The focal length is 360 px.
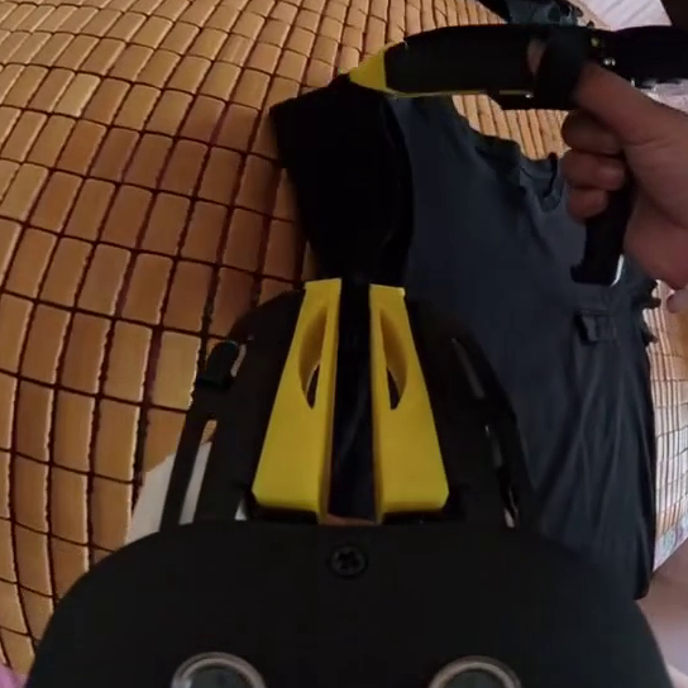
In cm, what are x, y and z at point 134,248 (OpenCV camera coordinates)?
(-12.9, -5.4, 19.2)

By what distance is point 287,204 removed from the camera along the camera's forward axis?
235 mm

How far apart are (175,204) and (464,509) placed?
0.746 ft

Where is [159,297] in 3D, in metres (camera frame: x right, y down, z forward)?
(-0.109, -0.024, 0.194)

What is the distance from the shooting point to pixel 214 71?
0.220 meters

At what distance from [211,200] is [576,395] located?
1.255ft

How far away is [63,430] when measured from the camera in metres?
0.163

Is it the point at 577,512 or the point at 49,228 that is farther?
the point at 577,512

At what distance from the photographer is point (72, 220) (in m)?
0.177

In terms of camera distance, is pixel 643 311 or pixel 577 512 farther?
pixel 643 311

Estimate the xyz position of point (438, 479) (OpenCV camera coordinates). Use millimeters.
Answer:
(18, 28, 68)

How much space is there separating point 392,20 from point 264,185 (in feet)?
1.040

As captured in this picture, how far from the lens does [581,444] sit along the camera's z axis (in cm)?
32.0

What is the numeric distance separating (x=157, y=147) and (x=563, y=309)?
407 mm

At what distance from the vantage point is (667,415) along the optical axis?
1.460ft

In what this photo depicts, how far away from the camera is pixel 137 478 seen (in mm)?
174

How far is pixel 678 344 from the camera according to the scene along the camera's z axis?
0.508 meters

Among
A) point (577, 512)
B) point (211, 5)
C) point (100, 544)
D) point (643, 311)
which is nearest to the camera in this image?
point (100, 544)

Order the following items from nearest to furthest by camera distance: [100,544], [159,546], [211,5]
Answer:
[159,546] < [100,544] < [211,5]

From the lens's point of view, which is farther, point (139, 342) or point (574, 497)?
point (574, 497)

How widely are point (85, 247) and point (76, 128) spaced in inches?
3.75

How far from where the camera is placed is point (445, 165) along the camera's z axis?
0.967 ft

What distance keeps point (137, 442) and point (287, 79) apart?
0.295 metres
